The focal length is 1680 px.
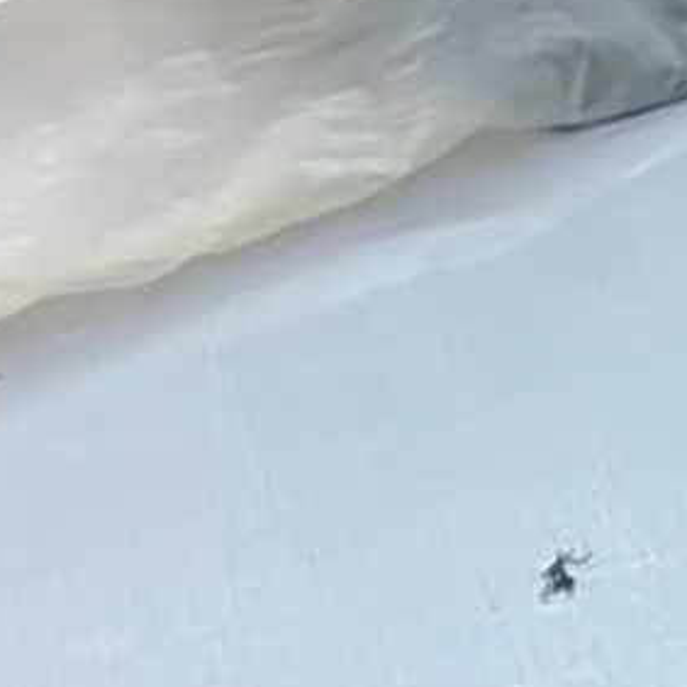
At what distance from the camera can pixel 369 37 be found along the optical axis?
21.68 inches

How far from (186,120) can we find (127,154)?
0.079 feet

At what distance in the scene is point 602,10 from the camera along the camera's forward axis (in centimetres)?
57.0

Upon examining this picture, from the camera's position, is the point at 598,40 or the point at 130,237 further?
the point at 598,40

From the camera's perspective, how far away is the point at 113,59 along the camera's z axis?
52.7 cm

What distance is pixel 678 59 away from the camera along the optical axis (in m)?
0.58

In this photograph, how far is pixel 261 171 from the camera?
1.725 feet

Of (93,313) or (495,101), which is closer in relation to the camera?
(93,313)

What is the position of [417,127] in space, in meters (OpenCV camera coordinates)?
(0.024, -0.069, 0.537)

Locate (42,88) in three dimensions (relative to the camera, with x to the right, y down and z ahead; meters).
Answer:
(-0.093, -0.078, 0.516)

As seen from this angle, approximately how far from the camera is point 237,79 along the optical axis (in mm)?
541

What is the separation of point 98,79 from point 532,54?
0.470 feet

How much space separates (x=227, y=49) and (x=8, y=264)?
0.11 m

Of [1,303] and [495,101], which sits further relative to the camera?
[495,101]

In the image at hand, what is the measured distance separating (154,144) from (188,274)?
0.05m

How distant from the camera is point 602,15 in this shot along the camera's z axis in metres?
0.57

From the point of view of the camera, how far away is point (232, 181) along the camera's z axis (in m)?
0.52

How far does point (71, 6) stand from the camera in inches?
21.00

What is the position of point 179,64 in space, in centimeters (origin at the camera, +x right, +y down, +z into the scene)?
(-5.3, -8.9, 53.4)

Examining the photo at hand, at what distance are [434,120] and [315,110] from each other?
3.9 centimetres

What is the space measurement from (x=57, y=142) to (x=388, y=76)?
4.34 inches
